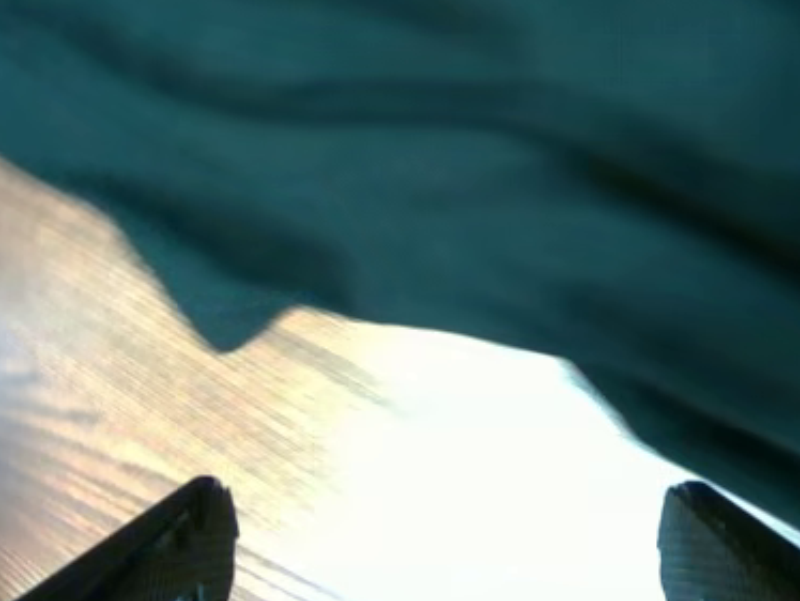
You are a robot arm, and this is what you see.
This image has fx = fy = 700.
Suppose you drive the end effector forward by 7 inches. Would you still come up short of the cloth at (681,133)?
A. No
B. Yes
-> A
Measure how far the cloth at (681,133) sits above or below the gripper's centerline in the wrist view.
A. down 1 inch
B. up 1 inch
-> B
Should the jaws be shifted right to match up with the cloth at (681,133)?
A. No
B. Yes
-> B
